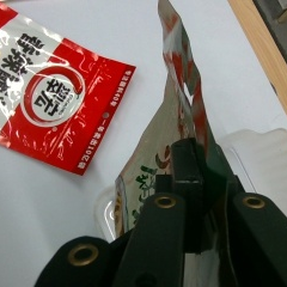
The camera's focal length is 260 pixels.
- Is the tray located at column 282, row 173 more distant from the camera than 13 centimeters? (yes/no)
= yes
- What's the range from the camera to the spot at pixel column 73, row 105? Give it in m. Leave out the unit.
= 0.319
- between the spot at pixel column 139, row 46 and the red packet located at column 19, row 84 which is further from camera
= spot at pixel column 139, row 46
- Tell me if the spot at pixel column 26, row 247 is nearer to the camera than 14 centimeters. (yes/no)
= no
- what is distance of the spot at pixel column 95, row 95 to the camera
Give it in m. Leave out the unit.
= 0.327
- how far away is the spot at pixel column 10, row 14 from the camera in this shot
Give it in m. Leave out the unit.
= 0.328
